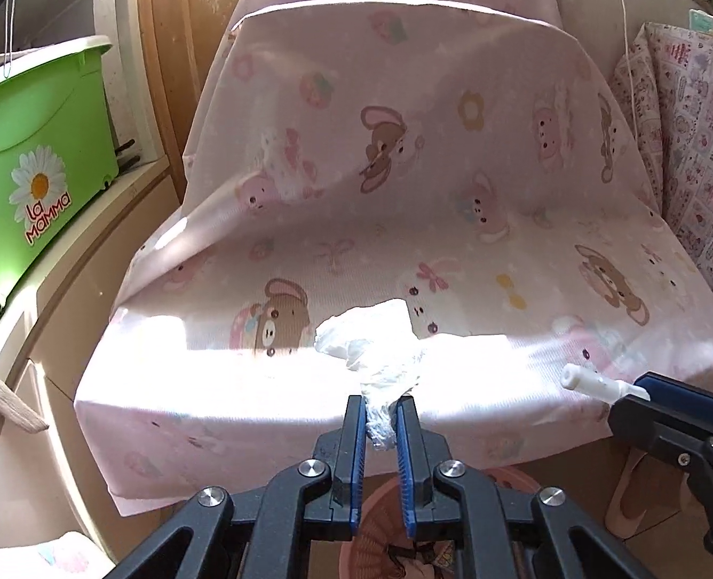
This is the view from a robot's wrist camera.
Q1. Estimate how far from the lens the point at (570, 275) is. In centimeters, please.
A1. Maybe 21.9 cm.

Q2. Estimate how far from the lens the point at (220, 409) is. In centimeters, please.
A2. Maybe 15.8 cm.

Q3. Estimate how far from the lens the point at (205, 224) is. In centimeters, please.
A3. Maybe 21.7 cm.

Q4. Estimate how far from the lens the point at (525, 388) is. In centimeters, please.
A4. Maybe 15.4 cm.

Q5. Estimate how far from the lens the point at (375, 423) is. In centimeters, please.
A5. Maybe 11.4 cm.

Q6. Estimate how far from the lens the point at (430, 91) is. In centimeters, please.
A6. Maybe 21.6 cm.

